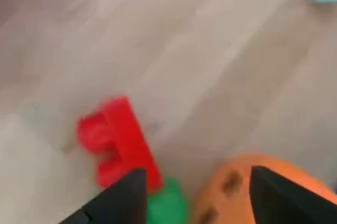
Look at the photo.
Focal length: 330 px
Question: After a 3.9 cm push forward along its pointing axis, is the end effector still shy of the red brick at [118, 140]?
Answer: Yes.

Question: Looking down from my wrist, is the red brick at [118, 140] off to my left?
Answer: Yes.

